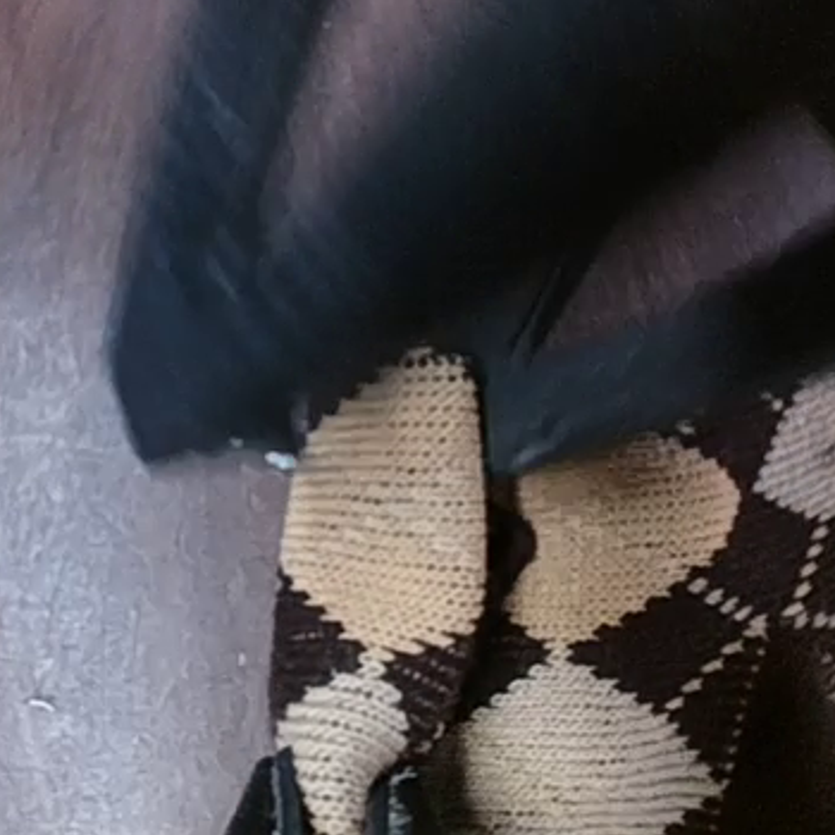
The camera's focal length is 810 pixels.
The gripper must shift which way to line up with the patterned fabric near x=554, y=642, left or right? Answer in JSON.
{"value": "right"}
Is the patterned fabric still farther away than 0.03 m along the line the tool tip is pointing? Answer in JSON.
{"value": false}
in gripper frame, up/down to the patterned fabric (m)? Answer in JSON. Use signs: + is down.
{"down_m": -0.01}
